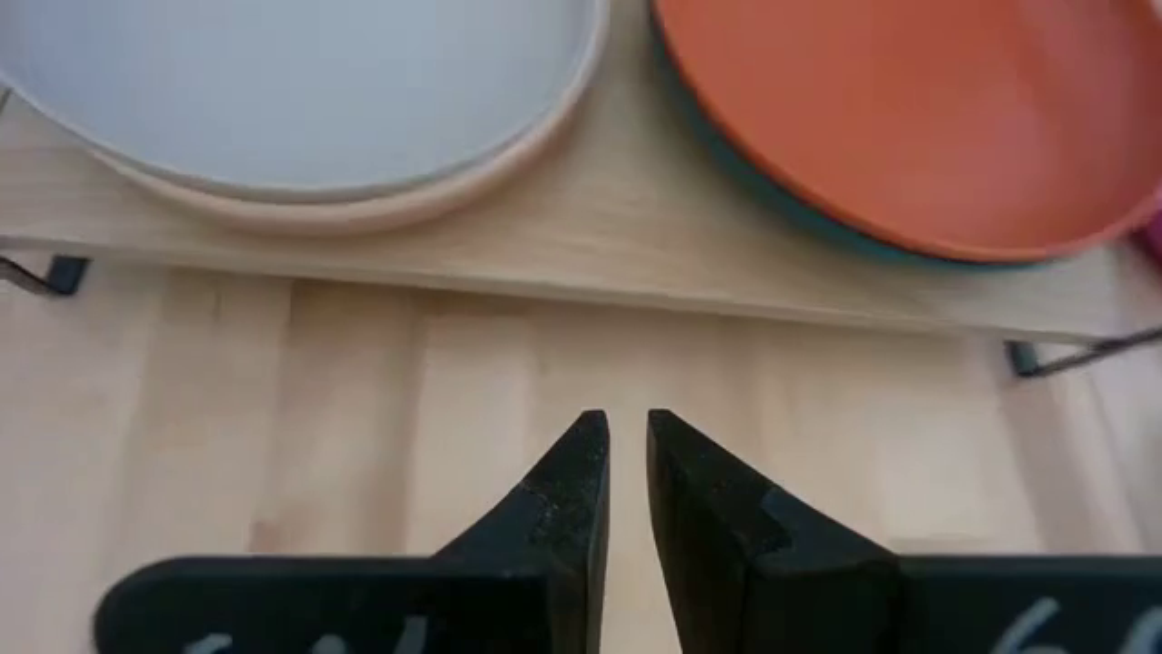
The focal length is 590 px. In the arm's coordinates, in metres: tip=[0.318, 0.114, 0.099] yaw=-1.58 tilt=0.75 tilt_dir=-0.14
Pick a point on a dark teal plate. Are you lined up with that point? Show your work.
Dark teal plate: at (763, 173)
Going straight down, the gripper lands at: (570, 498)
Error right in the picture: about 0.052 m
Error up in the picture: about 0.088 m
Picture right, in the arm's axes = (cos(yaw), sin(yaw)) = (cos(-1.58), sin(-1.58)) = (-0.009, -1.000)
Picture up, in the arm's axes = (-sin(yaw), cos(yaw)) = (1.000, -0.009)
Move = error right * picture right + error up * picture up = 0.052 * (-0.009, -1.000) + 0.088 * (1.000, -0.009) = (0.088, -0.053) m
Goal = tip + move = (0.318, 0.114) + (0.088, -0.053) = (0.406, 0.061) m
Length of the move = sqrt(0.088^2 + (-0.053)^2) = 0.103 m
Lined up (within 0.02 m)? 0.103 >= 0.02, so no
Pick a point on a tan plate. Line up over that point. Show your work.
Tan plate: at (364, 215)
Going straight down, the gripper lands at: (570, 498)
Error right in the picture: about -0.066 m
Error up in the picture: about 0.067 m
Picture right, in the arm's axes = (cos(yaw), sin(yaw)) = (cos(-1.58), sin(-1.58)) = (-0.009, -1.000)
Picture up, in the arm's axes = (-sin(yaw), cos(yaw)) = (1.000, -0.009)
Move = error right * picture right + error up * picture up = -0.066 * (-0.009, -1.000) + 0.067 * (1.000, -0.009) = (0.068, 0.065) m
Goal = tip + move = (0.318, 0.114) + (0.068, 0.065) = (0.386, 0.179) m
Length of the move = sqrt(0.068^2 + 0.065^2) = 0.094 m
Lined up before moving (within 0.02 m)? 0.094 >= 0.02, so no
